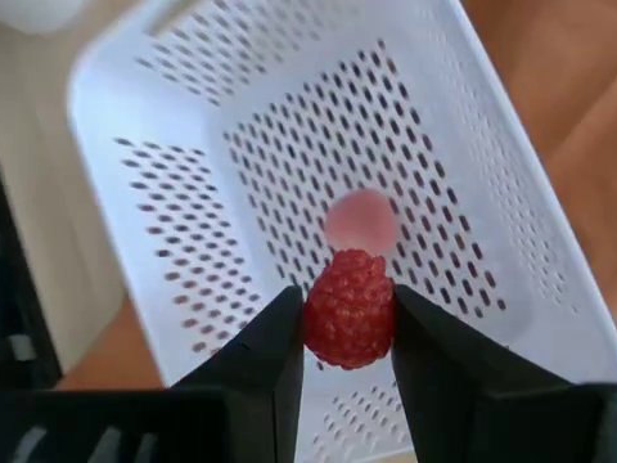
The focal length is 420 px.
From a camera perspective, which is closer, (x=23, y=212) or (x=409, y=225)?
(x=409, y=225)

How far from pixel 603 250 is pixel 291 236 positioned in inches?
5.82

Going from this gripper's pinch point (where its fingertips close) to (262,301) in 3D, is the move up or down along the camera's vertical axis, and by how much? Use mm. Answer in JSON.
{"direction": "down", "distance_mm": 21}

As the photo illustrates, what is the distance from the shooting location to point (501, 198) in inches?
7.67

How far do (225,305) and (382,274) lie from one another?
0.127 metres

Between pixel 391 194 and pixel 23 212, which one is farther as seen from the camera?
pixel 23 212

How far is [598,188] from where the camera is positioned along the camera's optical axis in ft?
0.589

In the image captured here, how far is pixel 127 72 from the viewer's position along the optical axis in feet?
0.604

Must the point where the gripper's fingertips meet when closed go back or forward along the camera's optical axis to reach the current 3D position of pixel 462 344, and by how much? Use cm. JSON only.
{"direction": "back", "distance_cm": 3.8}

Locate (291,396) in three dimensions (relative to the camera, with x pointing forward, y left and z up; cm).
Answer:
(7.6, 0.3, -3.0)

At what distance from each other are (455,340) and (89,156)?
0.531ft

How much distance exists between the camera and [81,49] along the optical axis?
293 millimetres

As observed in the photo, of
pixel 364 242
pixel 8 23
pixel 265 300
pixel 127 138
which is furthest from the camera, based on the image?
pixel 8 23

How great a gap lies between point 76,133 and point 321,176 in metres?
0.116

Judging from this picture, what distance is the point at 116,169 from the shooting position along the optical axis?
0.599 ft

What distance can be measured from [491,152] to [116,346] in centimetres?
24.3

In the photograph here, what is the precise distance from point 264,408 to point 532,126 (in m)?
0.182

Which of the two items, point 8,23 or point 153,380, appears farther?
point 8,23

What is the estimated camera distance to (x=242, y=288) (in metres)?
0.227

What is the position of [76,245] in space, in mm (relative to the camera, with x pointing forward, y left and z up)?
(291, 162, -9)

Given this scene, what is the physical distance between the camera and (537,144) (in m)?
0.185

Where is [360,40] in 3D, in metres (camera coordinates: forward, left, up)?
(0.214, -0.027, 0.099)

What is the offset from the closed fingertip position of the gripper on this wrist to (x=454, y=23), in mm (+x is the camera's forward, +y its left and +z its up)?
(15, -33, 81)

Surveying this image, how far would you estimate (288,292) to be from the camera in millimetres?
101

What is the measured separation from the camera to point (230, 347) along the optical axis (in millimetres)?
72

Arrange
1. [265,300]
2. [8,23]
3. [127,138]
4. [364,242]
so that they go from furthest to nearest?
1. [8,23]
2. [265,300]
3. [364,242]
4. [127,138]

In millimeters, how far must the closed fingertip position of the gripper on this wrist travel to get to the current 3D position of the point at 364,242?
108
